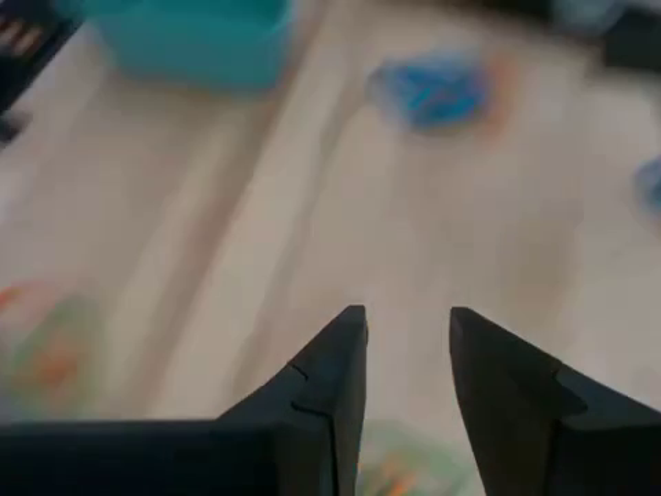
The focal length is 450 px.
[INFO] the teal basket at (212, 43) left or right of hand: left
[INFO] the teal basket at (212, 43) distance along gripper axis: 23.7 cm
